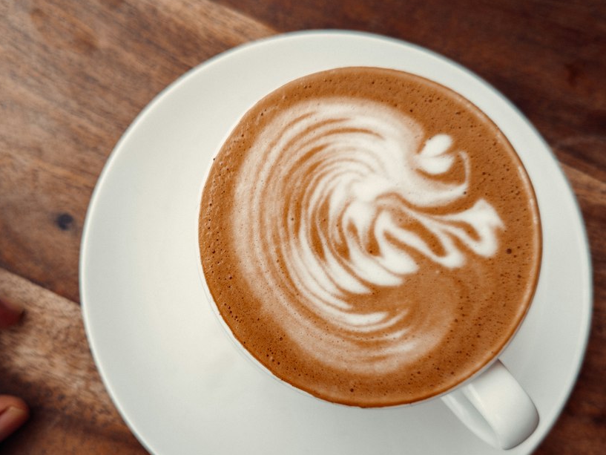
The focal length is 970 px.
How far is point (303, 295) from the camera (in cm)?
26.9
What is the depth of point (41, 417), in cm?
32.3
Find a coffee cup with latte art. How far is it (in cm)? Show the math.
Pixel: (377, 245)
Edge pixels: (257, 103), (530, 434)
Span in pixels = √((530 - 257)² + (434 - 103)²) = 429 px
Physical span ≈ 11.8 cm
Distance from the camera = focal length × physical span / span in pixels = 970 × 11.8 / 429 = 26.7 cm
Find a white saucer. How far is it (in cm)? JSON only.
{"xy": [236, 395], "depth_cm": 30.1}
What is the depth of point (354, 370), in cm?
26.7
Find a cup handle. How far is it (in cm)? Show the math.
Pixel: (495, 407)
Edge pixels: (458, 387), (532, 431)
Span in pixels = √((532 - 458)² + (431 - 387)²) = 86 px
Physical span ≈ 2.3 cm
Distance from the camera = focal length × physical span / span in pixels = 970 × 2.3 / 86 = 25.9 cm
